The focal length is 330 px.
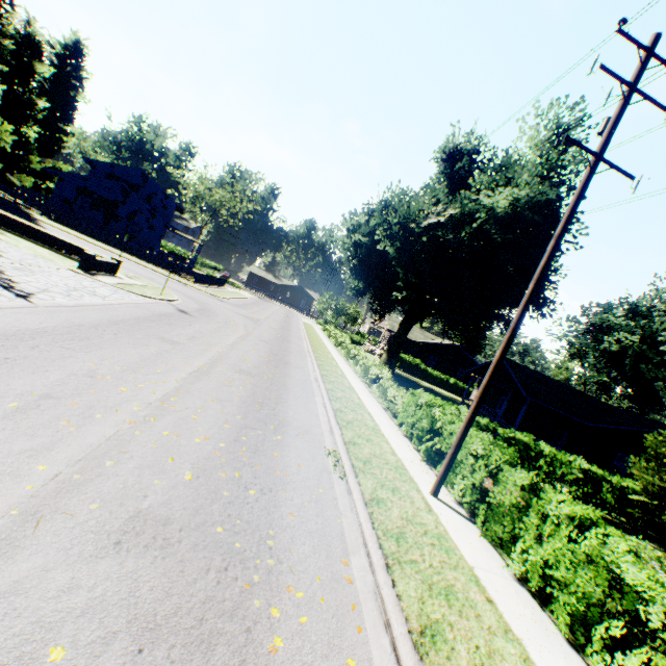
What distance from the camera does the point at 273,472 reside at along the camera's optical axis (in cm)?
623

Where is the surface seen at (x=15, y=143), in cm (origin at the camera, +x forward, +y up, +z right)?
(3069, 1750, -2930)

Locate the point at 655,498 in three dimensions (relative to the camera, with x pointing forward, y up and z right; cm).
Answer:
(1320, -658, 1276)

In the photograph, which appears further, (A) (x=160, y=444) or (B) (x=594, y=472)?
(B) (x=594, y=472)

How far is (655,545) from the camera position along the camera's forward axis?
13656mm

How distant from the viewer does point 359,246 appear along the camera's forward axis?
100 feet

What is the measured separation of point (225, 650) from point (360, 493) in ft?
13.2

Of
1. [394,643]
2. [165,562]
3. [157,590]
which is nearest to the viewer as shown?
[157,590]

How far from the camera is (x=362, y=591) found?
441 cm

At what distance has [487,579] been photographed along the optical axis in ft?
19.0

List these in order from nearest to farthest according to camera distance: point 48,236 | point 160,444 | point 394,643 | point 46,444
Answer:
1. point 394,643
2. point 46,444
3. point 160,444
4. point 48,236

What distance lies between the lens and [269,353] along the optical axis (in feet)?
55.4

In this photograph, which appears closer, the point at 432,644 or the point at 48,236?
the point at 432,644

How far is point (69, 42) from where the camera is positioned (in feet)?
159

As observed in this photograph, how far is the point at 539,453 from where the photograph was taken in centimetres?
1395

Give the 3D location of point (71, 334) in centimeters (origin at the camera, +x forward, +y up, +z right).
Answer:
(823, -4, -647)

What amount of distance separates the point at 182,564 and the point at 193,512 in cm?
83

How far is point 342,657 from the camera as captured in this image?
3439 mm

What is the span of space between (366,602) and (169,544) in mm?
2573

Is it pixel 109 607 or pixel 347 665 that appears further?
pixel 347 665

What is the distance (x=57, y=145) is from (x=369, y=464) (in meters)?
71.4

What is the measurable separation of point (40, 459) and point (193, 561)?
2338mm

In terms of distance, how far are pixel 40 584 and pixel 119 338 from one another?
770 cm
